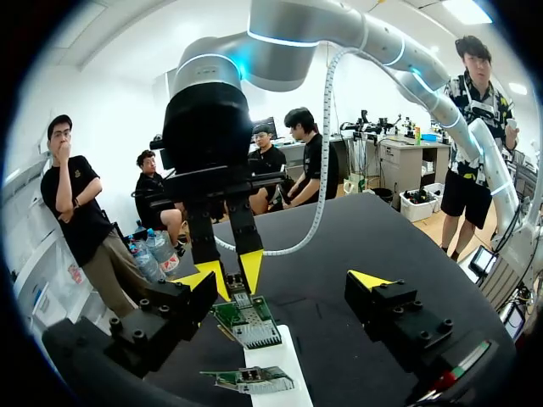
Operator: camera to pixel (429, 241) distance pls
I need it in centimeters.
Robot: Roughly 33.8 cm.
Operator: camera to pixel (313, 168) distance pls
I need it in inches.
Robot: It's about 44.2 in away.
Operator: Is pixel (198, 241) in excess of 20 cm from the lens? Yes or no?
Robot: no
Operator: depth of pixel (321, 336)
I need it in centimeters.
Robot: 22.8 cm or so.
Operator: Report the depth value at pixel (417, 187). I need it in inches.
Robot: 63.4 in or so.
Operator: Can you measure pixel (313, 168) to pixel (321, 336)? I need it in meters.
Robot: Roughly 1.017 m.
